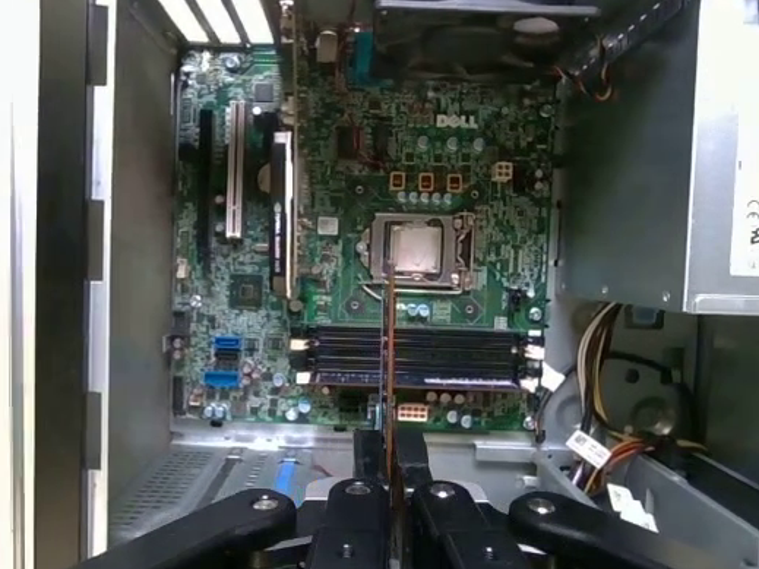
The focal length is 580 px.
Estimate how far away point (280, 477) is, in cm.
34.2
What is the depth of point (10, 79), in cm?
39.0
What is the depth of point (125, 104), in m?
0.298
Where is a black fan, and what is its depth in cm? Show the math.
Location: (478, 12)
Edge pixels: (376, 8), (598, 13)
Size in the image = √((598 − 376)² + (13 − 8)²) = 222 px
True size ≈ 8.9 cm
Depth = focal length × true size ÷ size in the image = 580 × 8.9 ÷ 222 = 23.3 cm
